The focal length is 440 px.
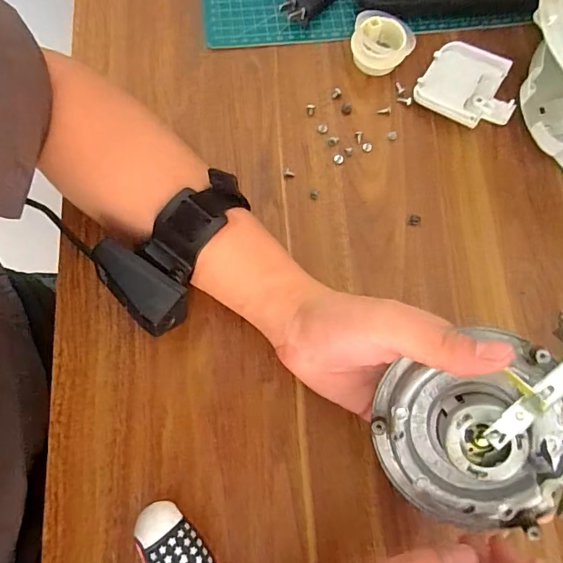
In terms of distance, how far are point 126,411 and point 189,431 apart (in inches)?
1.83

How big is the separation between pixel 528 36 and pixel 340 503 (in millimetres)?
434

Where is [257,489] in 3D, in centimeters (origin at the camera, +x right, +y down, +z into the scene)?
(-1.6, 14.0, 29.6)

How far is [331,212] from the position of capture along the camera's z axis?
35.3 centimetres

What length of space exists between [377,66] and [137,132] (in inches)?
8.41

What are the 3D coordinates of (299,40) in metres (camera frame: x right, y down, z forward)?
(0.016, -0.216, 0.395)

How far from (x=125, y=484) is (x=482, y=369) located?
0.239 m

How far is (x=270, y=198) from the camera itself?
13.98 inches

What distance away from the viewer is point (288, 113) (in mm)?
374

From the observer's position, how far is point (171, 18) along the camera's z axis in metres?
0.399

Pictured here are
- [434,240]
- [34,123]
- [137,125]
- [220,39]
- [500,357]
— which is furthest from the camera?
[220,39]

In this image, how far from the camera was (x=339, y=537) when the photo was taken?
290 mm

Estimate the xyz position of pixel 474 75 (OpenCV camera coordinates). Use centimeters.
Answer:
(16.6, -17.7, 37.9)

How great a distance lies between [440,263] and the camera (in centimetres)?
34.9

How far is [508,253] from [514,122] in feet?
0.382

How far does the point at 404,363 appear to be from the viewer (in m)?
0.250

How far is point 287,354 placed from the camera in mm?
282

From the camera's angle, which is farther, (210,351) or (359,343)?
(210,351)

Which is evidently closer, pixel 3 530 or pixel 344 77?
pixel 3 530

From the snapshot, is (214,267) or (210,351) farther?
(210,351)

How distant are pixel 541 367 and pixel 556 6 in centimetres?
27.3

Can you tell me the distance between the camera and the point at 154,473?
0.300 m

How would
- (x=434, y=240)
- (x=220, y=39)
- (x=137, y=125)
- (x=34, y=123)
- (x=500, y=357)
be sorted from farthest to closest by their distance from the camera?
(x=220, y=39), (x=434, y=240), (x=137, y=125), (x=34, y=123), (x=500, y=357)
